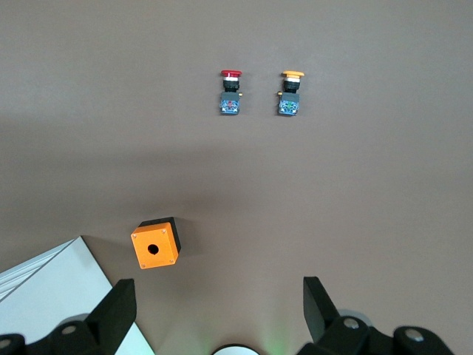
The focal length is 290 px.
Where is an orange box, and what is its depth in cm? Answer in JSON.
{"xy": [155, 238], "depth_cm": 55.2}
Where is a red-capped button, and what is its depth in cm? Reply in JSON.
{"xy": [229, 73], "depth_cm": 51.0}
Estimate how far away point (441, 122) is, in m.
0.550
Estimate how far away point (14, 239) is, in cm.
62.4
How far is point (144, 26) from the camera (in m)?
0.517
